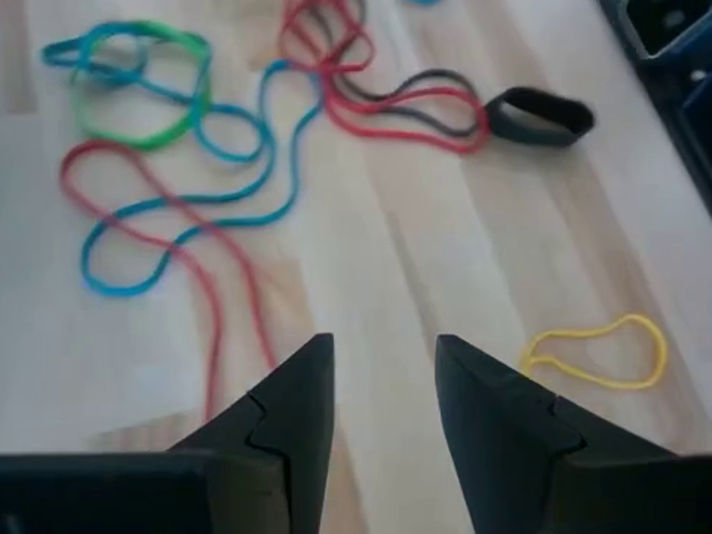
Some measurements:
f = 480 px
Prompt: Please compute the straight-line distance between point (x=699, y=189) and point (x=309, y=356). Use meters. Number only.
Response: 0.277

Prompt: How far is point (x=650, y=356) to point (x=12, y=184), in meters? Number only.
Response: 0.279

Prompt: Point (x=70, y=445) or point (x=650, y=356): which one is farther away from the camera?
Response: point (x=650, y=356)

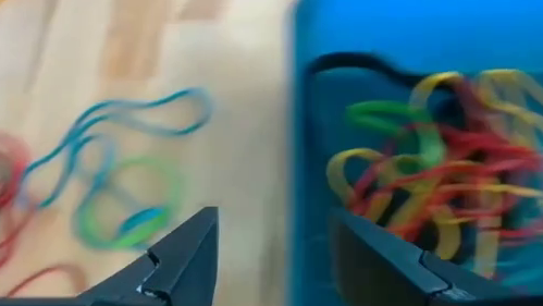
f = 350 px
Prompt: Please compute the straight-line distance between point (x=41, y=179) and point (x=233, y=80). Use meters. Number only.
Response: 0.142

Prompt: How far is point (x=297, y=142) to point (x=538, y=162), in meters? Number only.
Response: 0.128

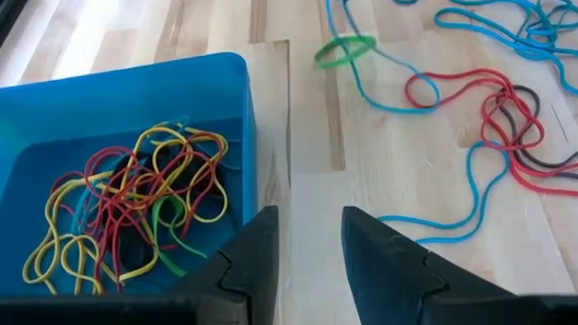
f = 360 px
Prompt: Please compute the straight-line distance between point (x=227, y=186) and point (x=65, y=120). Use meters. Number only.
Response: 0.169

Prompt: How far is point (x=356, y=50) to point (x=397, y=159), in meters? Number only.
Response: 0.123

